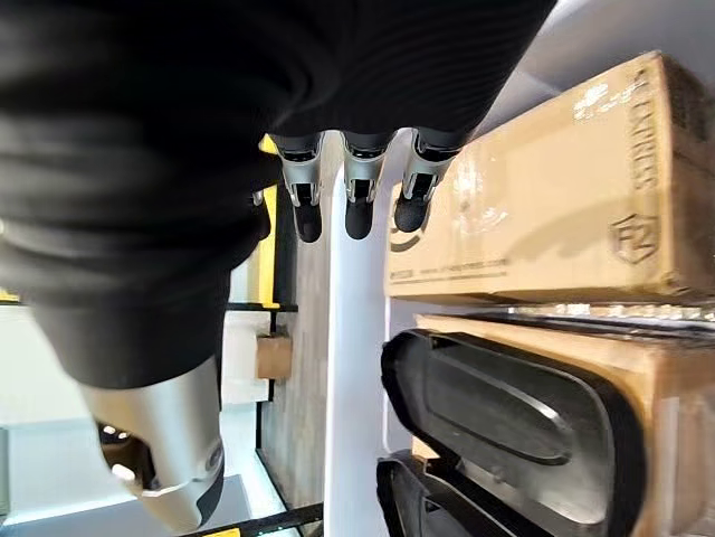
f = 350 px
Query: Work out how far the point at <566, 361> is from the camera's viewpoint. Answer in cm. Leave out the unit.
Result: 25.7
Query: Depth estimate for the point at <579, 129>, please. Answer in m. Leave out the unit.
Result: 0.231
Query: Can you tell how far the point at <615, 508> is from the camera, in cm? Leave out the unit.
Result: 21.1
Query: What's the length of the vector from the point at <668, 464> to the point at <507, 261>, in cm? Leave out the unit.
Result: 15.8
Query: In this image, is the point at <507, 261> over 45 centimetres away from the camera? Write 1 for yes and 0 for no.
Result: 0
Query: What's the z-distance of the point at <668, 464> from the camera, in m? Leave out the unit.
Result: 0.213
